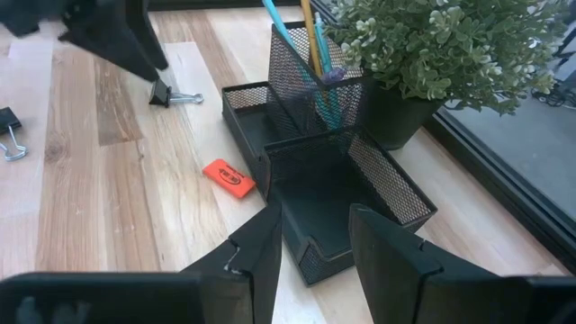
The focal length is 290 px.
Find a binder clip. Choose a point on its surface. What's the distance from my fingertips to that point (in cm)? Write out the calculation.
Where the fingertips would meet: at (317, 213), depth: about 10.9 cm
Binder clip: at (163, 97), depth: about 32.5 cm
Ahead = object depth - fingertip depth = 32.5 - 10.9 = 21.6 cm
Right of the fingertips: about -15.1 cm
Down from the fingertips: about -9.2 cm
Total distance = sqrt(ahead^2 + right^2 + down^2) = sqrt(21.6^2 + (-15.1)^2 + (-9.2)^2) = 27.9 cm
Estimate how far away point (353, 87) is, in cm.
24.7
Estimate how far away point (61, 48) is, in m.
0.370
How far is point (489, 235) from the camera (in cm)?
27.4
